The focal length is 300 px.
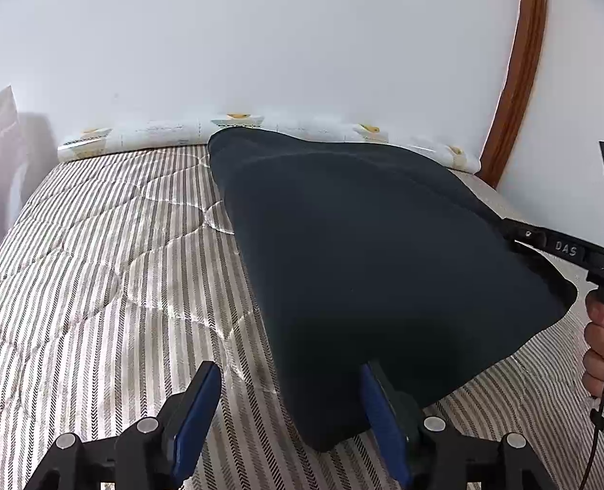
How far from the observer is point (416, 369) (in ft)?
0.43

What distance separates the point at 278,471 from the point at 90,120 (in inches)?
21.25

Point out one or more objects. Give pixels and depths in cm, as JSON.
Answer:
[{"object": "mattress", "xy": [103, 295], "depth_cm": 18.0}, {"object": "garment", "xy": [372, 266], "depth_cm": 17.0}]

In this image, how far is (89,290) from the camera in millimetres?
180

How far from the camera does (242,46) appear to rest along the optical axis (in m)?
0.41

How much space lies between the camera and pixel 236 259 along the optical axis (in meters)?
0.23

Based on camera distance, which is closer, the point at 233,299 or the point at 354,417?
the point at 354,417

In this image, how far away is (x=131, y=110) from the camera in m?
0.40

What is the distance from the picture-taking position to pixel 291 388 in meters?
0.12

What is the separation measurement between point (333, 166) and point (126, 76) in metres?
0.39

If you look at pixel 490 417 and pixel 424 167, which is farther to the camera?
pixel 424 167

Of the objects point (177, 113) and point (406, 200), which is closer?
point (406, 200)

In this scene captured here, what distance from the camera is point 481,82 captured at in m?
0.54

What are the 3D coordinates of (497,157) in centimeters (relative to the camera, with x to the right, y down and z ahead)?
(50.5, -24.8, 63.3)

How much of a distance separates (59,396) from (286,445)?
136 mm

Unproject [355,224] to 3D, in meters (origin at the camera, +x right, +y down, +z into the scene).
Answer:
(0.036, -0.014, 0.197)

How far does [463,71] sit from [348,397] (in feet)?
2.32

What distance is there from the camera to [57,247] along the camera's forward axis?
21.1 cm
